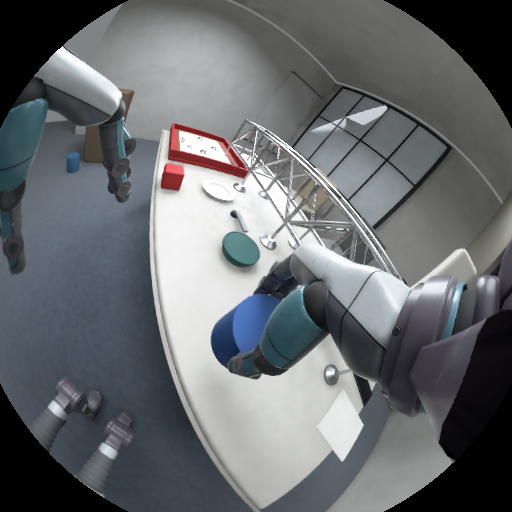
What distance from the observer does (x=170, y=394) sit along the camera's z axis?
69.9 centimetres

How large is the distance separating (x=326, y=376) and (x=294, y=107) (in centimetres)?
419.0

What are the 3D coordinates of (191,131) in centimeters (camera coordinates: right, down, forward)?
(-58.0, -112.0, 119.2)

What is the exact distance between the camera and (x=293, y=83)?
210.1 cm

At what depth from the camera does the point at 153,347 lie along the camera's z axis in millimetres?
830

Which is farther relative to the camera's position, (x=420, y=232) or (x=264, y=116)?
(x=264, y=116)

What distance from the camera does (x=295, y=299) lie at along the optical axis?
0.316 feet

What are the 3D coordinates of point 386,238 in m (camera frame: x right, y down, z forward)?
(1.876, -0.252, 1.975)

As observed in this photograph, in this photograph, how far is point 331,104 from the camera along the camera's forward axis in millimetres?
2324

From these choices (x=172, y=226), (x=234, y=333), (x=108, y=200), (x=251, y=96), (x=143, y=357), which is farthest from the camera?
(x=251, y=96)

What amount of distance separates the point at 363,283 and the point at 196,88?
11.341 ft

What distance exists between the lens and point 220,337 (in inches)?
7.72

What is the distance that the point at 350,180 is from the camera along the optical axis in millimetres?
2326

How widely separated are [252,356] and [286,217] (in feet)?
2.11

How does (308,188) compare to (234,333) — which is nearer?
(234,333)

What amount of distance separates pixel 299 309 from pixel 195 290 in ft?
1.41

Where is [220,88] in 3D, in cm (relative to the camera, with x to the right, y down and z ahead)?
(-61.3, -289.3, 192.7)

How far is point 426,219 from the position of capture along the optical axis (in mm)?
1468

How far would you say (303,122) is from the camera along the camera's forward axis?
297.5 cm

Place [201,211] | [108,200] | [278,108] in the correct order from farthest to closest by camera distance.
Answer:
[278,108]
[108,200]
[201,211]

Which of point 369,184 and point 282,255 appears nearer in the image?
point 282,255

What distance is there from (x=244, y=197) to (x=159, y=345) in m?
1.05

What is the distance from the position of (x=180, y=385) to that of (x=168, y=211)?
0.57m
